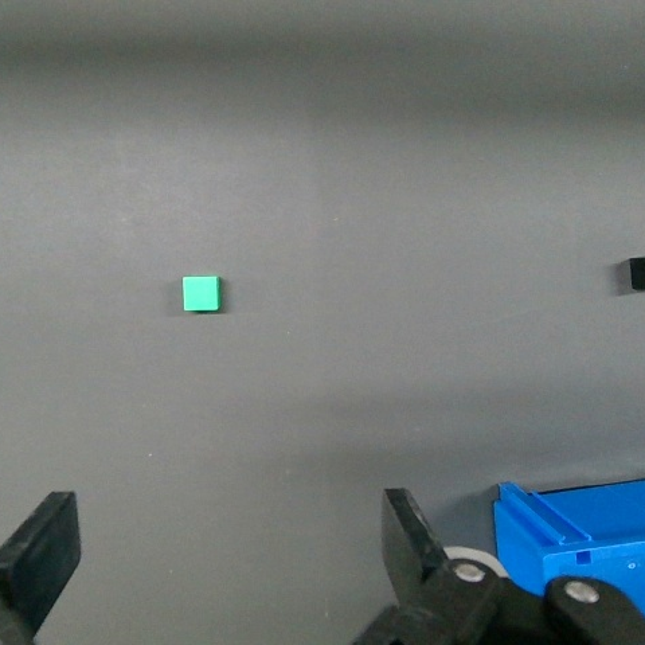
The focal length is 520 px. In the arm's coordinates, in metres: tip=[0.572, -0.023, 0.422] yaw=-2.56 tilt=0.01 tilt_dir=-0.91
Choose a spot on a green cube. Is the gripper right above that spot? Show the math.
Green cube: pixel (199, 288)
Where the gripper would land: (256, 356)
Offset right in the image: about -0.058 m
Offset up in the image: about 0.077 m
Image right, in the arm's axes = (cos(yaw), sin(yaw)) = (cos(-2.56), sin(-2.56)) = (-0.836, -0.549)
Image up, in the arm's axes = (-sin(yaw), cos(yaw)) = (0.549, -0.836)
Move = offset right * image right + offset up * image up = -0.058 * (-0.836, -0.549) + 0.077 * (0.549, -0.836) = (0.091, -0.033) m
Target = tip + move = (0.572, -0.023) + (0.091, -0.033) = (0.663, -0.056) m
Distance to move = sqrt(0.091^2 + (-0.033)^2) = 0.097 m
Lined up (within 0.02 m)? 0.097 >= 0.02, so no
